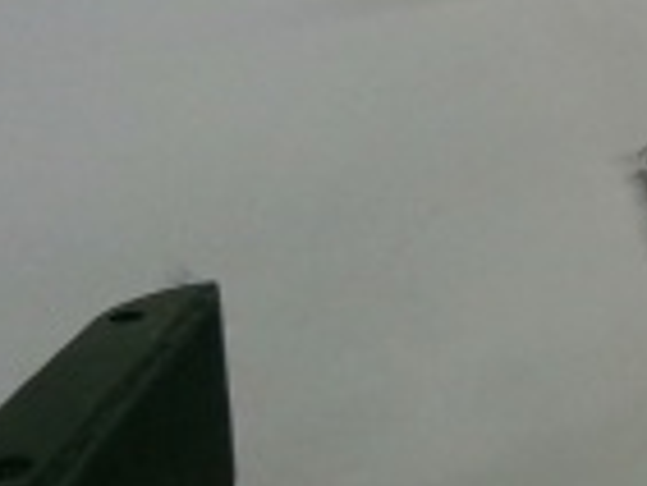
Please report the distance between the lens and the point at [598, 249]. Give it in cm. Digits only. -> 19.2
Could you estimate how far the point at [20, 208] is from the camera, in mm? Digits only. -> 183
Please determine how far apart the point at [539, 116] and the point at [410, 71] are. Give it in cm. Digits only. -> 2.9
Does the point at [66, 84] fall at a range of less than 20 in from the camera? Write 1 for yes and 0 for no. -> 1
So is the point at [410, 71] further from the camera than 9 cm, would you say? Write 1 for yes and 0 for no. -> 1
